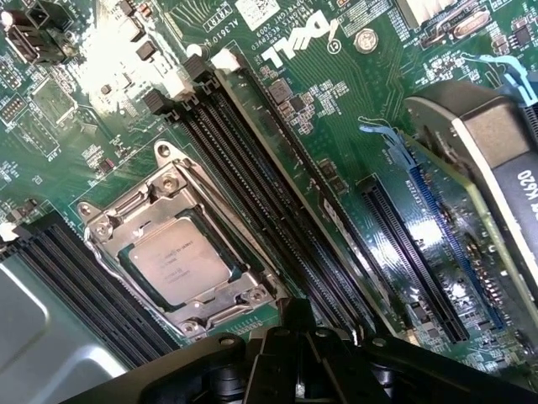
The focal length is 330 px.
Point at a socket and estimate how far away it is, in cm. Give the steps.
Position in the image: (181, 244)
Endpoints: (131, 189), (227, 320)
Apparent size = √((227 - 131)² + (320 - 189)²) = 162 px
Actual size ≈ 8.3 cm
Distance from the camera = focal length × actual size / apparent size = 330 × 8.3 / 162 = 16.9 cm
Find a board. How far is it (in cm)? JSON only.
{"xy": [352, 93], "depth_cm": 12.7}
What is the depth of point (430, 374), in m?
0.081
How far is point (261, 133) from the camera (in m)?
0.107
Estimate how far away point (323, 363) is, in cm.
8.7
